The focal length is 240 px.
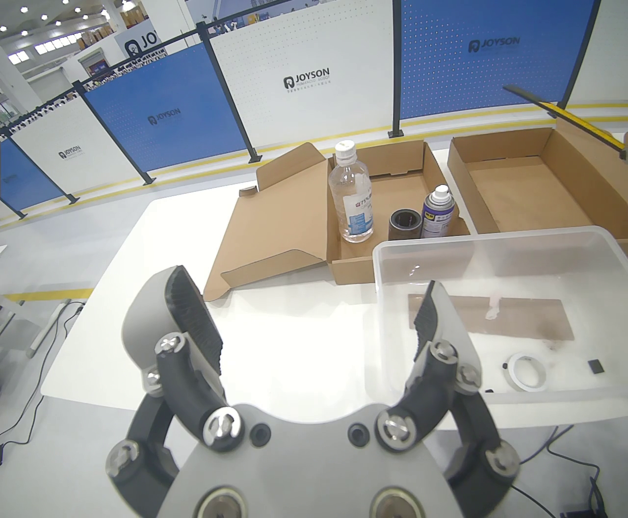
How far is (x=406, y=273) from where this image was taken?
0.36 metres

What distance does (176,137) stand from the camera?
253.0 cm

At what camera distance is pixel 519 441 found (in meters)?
0.24

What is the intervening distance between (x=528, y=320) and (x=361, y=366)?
24.3cm

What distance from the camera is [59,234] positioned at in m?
2.71

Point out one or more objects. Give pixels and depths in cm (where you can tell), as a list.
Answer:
- short black cylinder [405,224]: 39.3 cm
- water bottle [353,196]
- clear bin [490,241]
- spray can [438,212]: 34.6 cm
- white ring [526,371]

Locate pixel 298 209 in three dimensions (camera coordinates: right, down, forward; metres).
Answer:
(-0.023, -0.124, 0.487)

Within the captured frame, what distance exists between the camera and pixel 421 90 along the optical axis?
198.1cm

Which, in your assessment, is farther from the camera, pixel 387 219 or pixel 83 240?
pixel 83 240

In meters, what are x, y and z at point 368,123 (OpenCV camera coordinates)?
(0.579, -1.429, 2.252)

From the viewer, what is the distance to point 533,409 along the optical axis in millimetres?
256

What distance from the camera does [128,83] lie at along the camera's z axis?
210.4cm

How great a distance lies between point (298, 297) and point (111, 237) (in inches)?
108.90

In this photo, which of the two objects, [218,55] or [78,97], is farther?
[78,97]

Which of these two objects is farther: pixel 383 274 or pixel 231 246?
pixel 231 246

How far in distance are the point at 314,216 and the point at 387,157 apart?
0.784ft

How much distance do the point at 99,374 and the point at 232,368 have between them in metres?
0.29

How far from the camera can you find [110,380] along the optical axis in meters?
0.41
